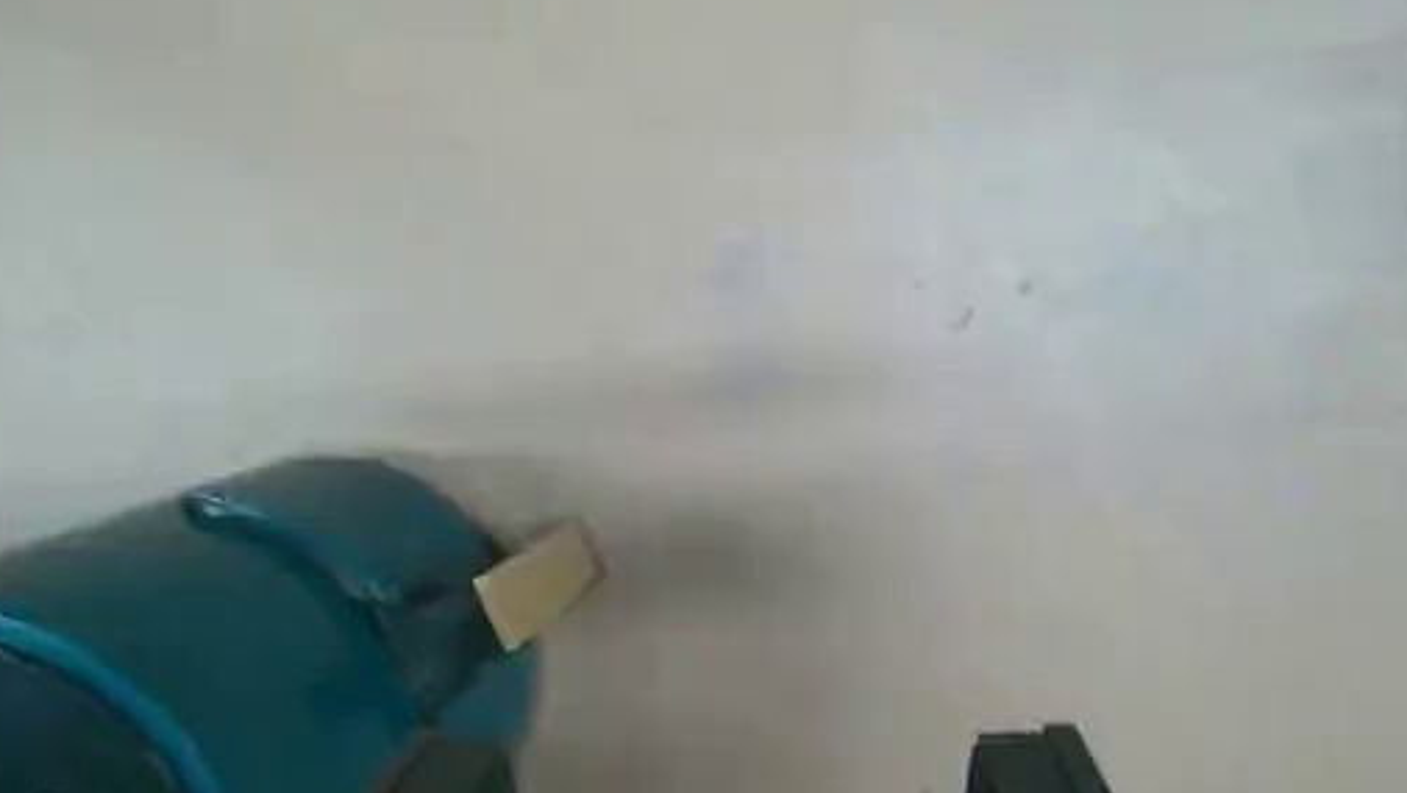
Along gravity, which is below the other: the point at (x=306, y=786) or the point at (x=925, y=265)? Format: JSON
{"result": "point at (x=925, y=265)"}
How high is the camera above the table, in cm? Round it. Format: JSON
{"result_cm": 57}
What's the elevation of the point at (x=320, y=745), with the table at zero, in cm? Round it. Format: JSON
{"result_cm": 20}
